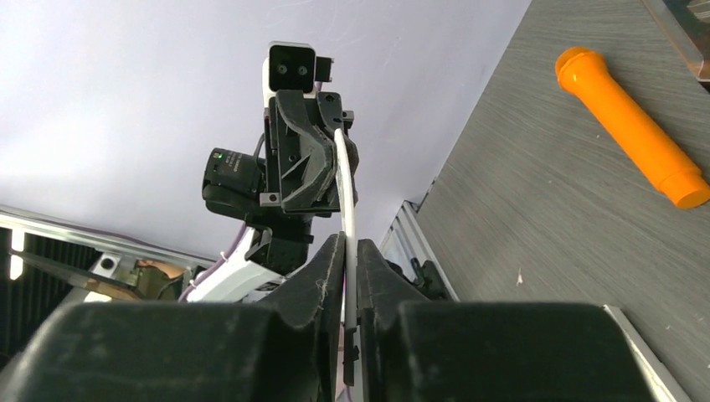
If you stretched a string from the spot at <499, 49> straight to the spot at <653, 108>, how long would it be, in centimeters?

Just about 36.5 centimeters.

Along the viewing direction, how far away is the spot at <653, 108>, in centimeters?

Depth: 35.4 centimeters.

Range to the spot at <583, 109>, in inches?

Roughly 17.1 inches from the viewpoint.

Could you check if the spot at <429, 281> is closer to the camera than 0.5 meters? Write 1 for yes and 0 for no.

0

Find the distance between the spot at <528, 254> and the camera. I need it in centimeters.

It's roughly 44.8 centimeters from the lens.

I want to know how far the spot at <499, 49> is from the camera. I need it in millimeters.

The depth is 665 millimeters.

